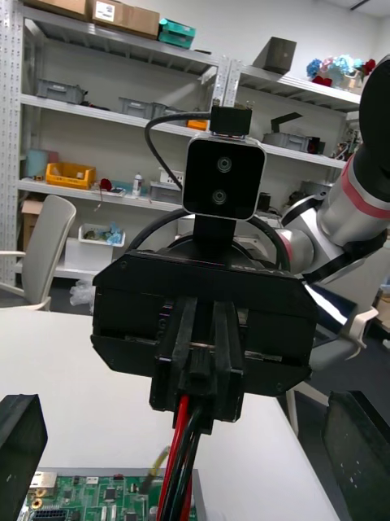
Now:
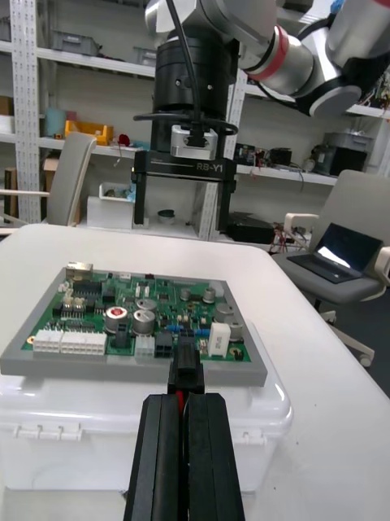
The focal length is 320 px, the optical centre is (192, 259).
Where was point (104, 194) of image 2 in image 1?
[83, 236]
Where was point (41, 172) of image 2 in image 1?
[18, 212]
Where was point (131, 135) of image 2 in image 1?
[113, 176]
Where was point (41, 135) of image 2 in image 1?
[20, 177]
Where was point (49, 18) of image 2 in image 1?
[35, 62]
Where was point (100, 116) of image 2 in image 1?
[82, 157]
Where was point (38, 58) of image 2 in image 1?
[22, 103]
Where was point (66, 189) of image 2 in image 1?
[42, 260]
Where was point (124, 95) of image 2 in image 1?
[108, 138]
